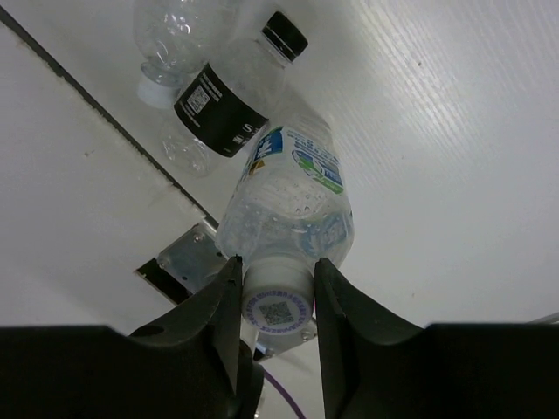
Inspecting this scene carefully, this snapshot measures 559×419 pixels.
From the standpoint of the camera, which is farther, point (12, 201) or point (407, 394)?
point (12, 201)

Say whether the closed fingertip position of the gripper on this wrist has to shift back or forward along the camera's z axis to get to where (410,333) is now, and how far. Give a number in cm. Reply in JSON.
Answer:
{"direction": "back", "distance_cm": 11.5}

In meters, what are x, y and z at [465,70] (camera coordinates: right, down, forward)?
(0.138, -0.110, 0.260)

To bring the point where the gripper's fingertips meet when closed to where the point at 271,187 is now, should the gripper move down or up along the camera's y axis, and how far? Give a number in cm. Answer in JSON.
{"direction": "up", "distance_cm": 3.4}

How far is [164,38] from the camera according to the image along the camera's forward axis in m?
0.275

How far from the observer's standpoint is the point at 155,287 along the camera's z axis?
376 millimetres

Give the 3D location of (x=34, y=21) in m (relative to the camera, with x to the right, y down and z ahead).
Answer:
(-0.208, -0.159, 0.282)

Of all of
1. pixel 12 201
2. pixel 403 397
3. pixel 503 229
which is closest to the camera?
pixel 403 397

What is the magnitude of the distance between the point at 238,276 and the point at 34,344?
9.4 centimetres

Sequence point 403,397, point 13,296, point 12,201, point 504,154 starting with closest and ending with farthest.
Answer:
point 403,397 < point 504,154 < point 12,201 < point 13,296

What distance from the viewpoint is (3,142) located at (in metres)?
0.340

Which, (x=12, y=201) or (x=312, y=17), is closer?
(x=312, y=17)

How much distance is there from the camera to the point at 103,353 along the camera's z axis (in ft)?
0.109

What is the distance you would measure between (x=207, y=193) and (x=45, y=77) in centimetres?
17.3

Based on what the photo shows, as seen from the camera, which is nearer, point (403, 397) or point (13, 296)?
point (403, 397)

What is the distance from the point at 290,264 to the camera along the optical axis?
0.128 metres

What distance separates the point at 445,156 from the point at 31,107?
0.378m

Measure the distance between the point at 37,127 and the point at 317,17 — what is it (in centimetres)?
27.9

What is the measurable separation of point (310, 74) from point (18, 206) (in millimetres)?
350

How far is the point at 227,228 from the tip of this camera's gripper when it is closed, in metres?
0.033

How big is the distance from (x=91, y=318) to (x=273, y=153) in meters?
0.420

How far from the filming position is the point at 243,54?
0.821ft

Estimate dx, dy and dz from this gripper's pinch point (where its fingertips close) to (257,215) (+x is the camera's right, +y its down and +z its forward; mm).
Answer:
(-10, -21, 7)

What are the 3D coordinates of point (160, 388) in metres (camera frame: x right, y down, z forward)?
(-0.011, 0.016, 0.030)

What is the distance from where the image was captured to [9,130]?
13.07 inches

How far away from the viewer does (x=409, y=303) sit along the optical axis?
38.5 centimetres

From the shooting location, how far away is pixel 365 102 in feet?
0.923
